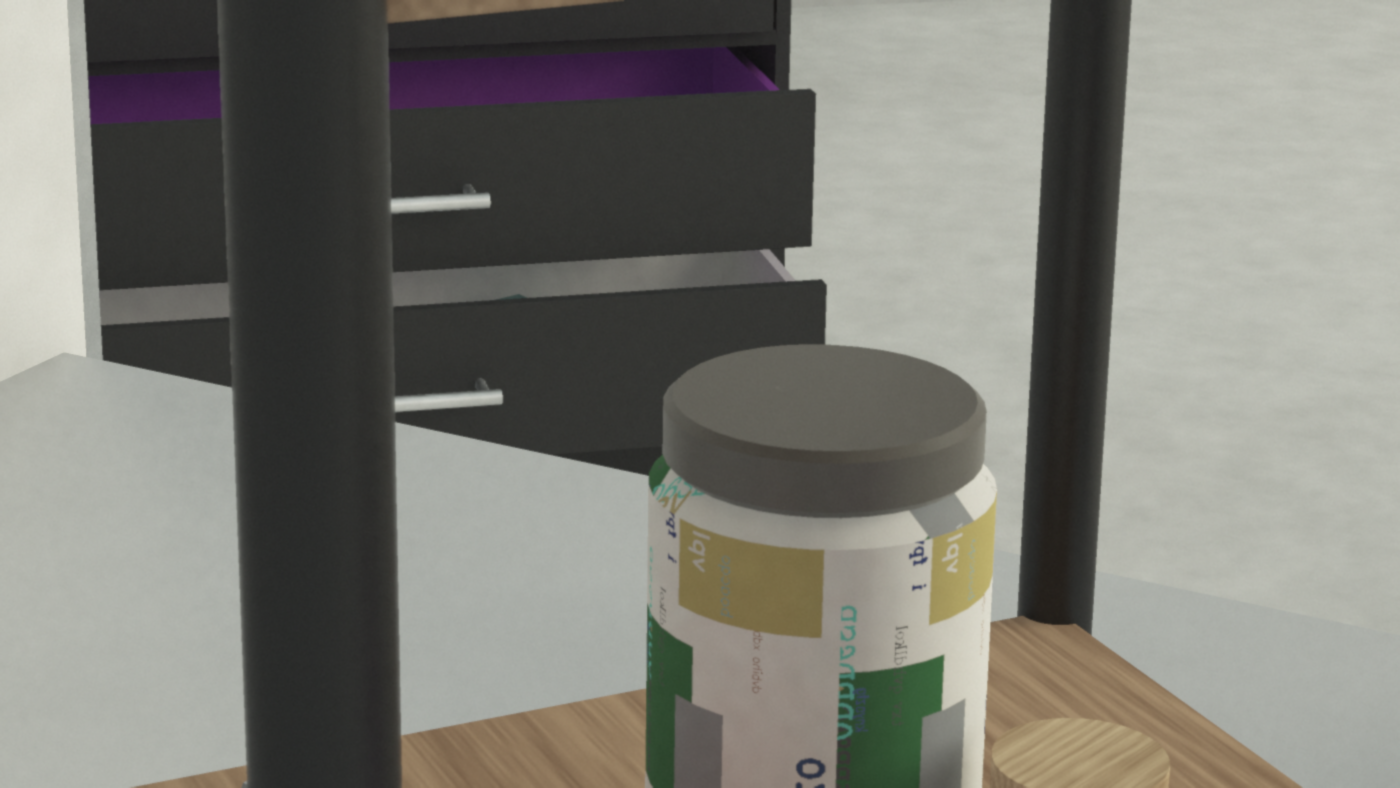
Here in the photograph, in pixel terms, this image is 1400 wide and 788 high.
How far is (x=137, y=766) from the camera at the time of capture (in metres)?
0.828

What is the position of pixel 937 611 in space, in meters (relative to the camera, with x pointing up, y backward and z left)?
(-0.046, -0.678, -0.050)

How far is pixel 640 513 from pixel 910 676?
0.320m

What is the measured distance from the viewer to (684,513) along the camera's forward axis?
0.679m

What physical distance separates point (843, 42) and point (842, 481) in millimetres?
3469

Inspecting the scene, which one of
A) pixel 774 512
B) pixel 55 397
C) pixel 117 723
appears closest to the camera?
pixel 774 512

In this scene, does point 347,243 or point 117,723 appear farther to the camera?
point 117,723

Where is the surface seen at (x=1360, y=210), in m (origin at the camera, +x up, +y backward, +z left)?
(0.197, -3.442, -0.708)

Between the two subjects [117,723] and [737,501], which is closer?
[737,501]

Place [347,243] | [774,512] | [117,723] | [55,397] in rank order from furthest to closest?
[55,397]
[117,723]
[774,512]
[347,243]

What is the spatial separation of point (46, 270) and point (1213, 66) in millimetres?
3053

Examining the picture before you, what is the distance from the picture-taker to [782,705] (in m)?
0.678

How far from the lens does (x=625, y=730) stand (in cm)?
81.7

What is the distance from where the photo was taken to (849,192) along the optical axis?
347.6 centimetres

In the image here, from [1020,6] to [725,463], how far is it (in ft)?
12.103

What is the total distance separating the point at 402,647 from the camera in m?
0.898

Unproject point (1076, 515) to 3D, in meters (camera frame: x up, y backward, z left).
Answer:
(-0.033, -0.871, -0.102)

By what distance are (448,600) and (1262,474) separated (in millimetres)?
1874

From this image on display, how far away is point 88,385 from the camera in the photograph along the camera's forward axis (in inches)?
42.96

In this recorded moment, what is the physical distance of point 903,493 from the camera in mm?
667

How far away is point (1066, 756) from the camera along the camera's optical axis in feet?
2.237

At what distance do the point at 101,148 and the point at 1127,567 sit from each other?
867 mm
